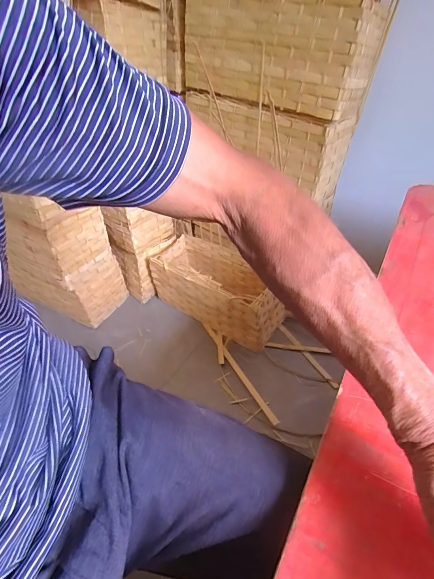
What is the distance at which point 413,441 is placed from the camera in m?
0.210

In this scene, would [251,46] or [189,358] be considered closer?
[251,46]

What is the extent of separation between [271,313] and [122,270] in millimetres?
556

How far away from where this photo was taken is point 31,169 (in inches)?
7.80

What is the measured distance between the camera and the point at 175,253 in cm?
114.0

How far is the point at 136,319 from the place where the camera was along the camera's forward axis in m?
1.080

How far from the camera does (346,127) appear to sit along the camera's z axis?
78.5 cm

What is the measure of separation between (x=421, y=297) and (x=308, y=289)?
11.43 inches

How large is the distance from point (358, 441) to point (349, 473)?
32 millimetres

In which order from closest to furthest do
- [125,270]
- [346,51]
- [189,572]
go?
[189,572], [346,51], [125,270]

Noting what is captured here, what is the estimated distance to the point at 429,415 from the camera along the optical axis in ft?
0.683

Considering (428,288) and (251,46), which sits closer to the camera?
(428,288)

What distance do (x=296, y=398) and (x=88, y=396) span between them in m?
0.711

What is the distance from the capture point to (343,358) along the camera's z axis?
0.800 feet

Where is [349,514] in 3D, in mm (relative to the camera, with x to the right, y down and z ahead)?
(110, 188, 263)

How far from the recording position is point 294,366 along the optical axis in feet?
3.112

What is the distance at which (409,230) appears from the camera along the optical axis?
21.88 inches

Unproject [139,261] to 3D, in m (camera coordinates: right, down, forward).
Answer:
(-0.259, -0.093, 1.054)

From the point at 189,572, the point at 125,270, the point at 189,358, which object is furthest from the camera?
the point at 125,270

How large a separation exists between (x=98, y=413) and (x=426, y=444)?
0.276 meters

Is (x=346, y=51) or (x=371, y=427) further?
(x=346, y=51)

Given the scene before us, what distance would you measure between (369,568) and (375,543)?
0.058 feet

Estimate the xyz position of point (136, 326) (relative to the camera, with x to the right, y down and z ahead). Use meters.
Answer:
(-0.269, 0.125, 1.056)
